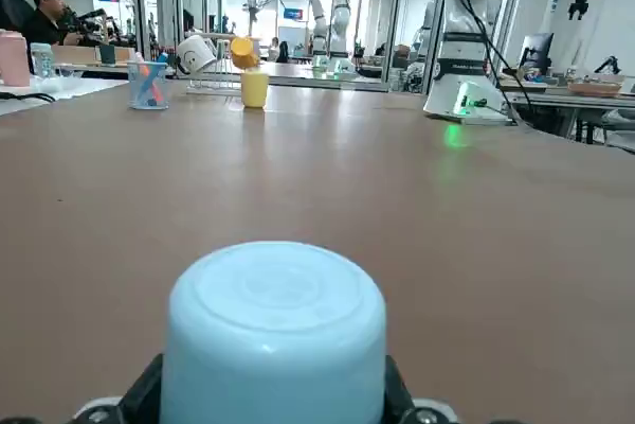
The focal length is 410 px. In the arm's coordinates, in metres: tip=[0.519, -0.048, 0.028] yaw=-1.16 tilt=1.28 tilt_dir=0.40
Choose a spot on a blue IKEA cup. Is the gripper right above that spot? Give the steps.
Blue IKEA cup: at (276, 345)
Spot straight below the gripper: (276, 367)
Offset right in the picture ≈ 0.002 m
Offset up in the picture ≈ -0.049 m, ignoring height (the point only appears above the landing spot because of the viewpoint)
Picture right, in the arm's axes = (cos(yaw), sin(yaw)) = (cos(-1.16), sin(-1.16)) = (0.399, -0.917)
Picture up, in the arm's axes = (-sin(yaw), cos(yaw)) = (0.917, 0.399)
Move = offset right · picture right + offset up · picture up = 0.002 · (0.399, -0.917) + (-0.049) · (0.917, 0.399) = (-0.044, -0.021) m
Target = tip + move = (0.519, -0.048) + (-0.044, -0.021) = (0.475, -0.069) m
Length of the move = √((-0.044)² + (-0.021)²) = 0.049 m
Lined up (within 0.02 m)? 0.049 ≥ 0.02, so no
